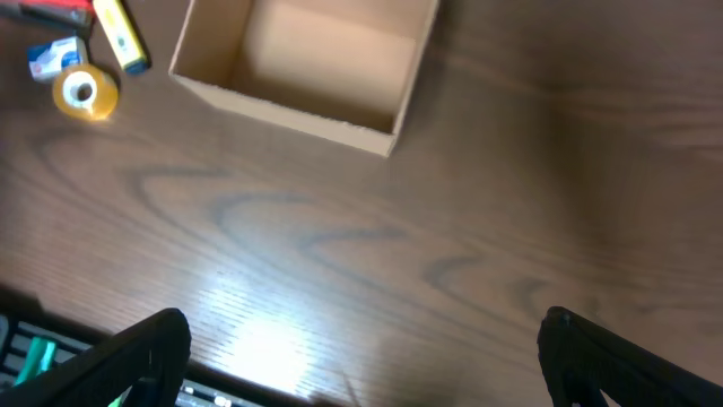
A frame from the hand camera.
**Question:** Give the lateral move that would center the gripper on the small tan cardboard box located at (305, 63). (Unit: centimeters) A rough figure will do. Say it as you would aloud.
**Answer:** Six centimetres left

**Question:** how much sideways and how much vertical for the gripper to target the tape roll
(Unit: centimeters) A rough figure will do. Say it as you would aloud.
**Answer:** Twenty-nine centimetres left, then two centimetres up

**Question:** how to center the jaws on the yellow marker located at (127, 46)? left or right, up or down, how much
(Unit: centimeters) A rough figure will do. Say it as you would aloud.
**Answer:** Twenty-four centimetres left, then six centimetres up

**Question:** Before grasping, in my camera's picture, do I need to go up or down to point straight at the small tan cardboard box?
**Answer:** Up

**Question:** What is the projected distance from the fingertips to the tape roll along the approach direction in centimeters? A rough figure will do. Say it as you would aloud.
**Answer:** Thirty-two centimetres

